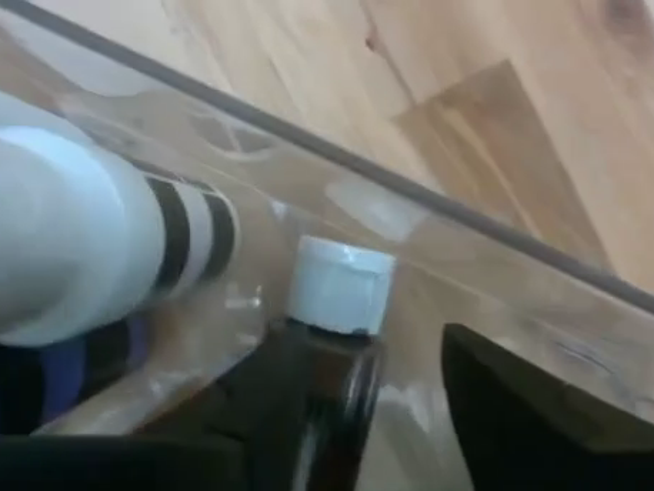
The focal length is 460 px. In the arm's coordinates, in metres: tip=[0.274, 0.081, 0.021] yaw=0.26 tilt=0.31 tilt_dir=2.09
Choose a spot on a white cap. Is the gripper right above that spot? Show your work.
White cap: at (339, 287)
Where the gripper would land: (383, 315)
Error right in the image ≈ -0.011 m
Error up in the image ≈ 0.013 m
Image right, in the arm's axes = (cos(yaw), sin(yaw)) = (cos(0.26), sin(0.26)) = (0.966, 0.257)
Image up, in the arm's axes = (-sin(yaw), cos(yaw)) = (-0.257, 0.966)
Move = error right · image right + error up · image up = -0.011 · (0.966, 0.257) + 0.013 · (-0.257, 0.966) = (-0.014, 0.010) m
New position = tip + move = (0.274, 0.081) + (-0.014, 0.010) = (0.260, 0.091) m
Length of the move = √((-0.014)² + 0.010²) = 0.017 m
Lined up (within 0.02 m)? 0.017 < 0.02, so yes
